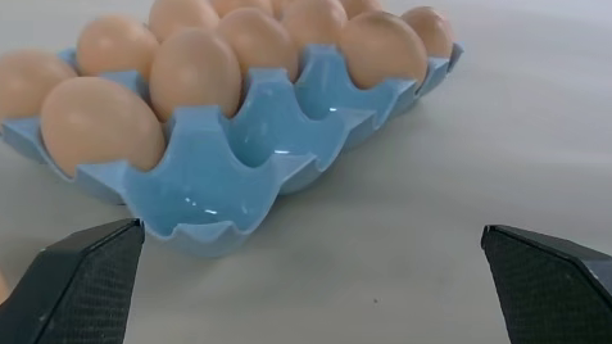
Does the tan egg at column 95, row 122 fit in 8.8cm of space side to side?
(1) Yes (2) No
(1)
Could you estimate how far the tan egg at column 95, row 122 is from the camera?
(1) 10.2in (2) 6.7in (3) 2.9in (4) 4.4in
(2)
